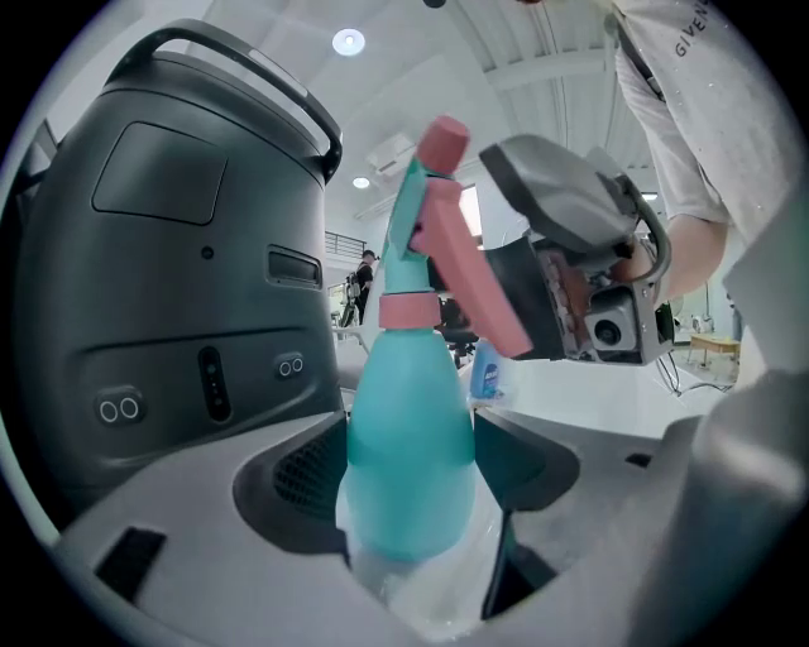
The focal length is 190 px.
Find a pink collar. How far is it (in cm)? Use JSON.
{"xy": [407, 310], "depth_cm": 7.9}
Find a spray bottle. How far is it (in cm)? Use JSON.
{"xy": [407, 454], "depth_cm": 6.6}
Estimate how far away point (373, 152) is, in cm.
381.6
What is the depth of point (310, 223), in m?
0.320
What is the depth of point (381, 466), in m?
0.067
